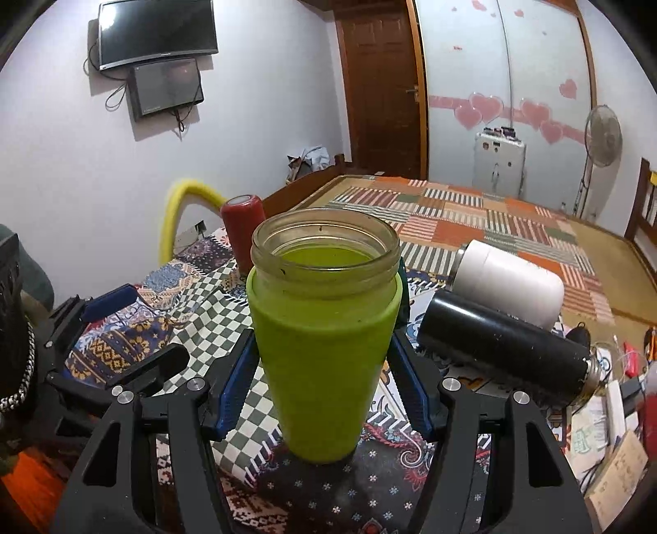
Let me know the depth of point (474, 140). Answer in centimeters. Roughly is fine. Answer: 153 cm
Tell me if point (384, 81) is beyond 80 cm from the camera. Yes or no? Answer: Yes
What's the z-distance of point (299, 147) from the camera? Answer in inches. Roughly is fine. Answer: 79 in
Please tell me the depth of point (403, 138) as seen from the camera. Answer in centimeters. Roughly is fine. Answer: 233 cm
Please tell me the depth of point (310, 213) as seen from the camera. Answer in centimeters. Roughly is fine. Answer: 11 cm
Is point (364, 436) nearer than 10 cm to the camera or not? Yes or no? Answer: No
